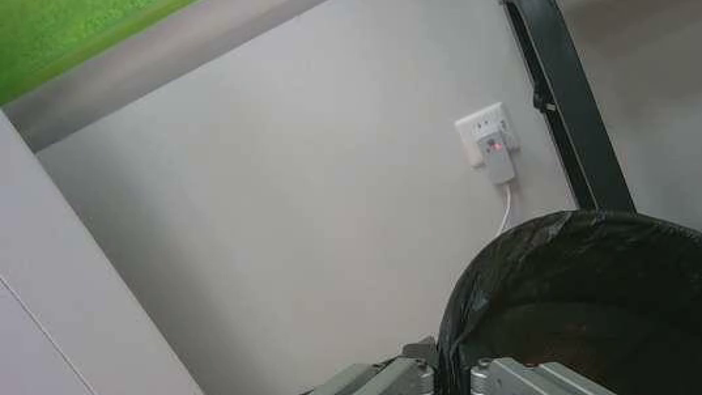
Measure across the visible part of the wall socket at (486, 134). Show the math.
Physical size: about 8.4 cm
Edge pixels: (463, 145), (510, 124)
Apparent size = sqrt((510 - 463)^2 + (145 - 124)^2) = 51 px
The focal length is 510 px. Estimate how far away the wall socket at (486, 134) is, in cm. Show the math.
Depth = focal length * physical size / apparent size = 510 * 8.4 / 51 = 84.0 cm
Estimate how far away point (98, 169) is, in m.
0.88
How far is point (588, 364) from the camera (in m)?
0.32
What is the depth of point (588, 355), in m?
0.32
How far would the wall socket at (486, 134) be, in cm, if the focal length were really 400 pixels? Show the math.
Depth = focal length * physical size / apparent size = 400 * 8.4 / 51 = 65.9 cm
